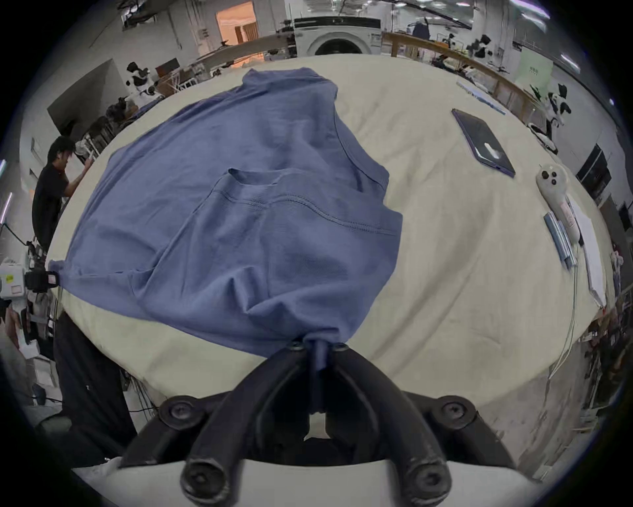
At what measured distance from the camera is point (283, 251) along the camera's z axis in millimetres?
111

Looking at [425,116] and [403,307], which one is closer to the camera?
[403,307]

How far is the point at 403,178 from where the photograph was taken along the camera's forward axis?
0.150 metres

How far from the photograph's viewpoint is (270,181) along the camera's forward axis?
150 mm

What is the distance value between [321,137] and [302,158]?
0.141 ft

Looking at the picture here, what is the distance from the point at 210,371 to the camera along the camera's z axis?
4.20 inches

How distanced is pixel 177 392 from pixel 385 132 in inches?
13.35

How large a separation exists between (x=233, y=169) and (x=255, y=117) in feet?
0.393

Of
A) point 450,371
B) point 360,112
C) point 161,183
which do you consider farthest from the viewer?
point 360,112

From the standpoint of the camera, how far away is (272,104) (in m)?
0.222

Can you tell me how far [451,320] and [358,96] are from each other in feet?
1.103

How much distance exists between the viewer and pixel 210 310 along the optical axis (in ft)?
0.337

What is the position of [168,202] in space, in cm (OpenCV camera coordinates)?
(-16.7, -5.8, 16.5)

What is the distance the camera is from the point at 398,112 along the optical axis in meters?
0.207

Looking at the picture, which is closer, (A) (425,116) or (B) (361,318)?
(B) (361,318)

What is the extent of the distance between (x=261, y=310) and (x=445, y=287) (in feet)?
0.390

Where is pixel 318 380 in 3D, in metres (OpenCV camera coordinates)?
(0.001, 0.066, 0.084)

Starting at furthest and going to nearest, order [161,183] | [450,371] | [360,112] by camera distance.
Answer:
[360,112], [161,183], [450,371]

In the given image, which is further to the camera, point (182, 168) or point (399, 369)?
point (182, 168)

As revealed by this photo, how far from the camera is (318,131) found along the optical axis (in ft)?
0.581

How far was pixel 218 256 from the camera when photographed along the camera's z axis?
0.423 ft

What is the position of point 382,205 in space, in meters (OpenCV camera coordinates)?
(0.050, -0.036, 0.133)
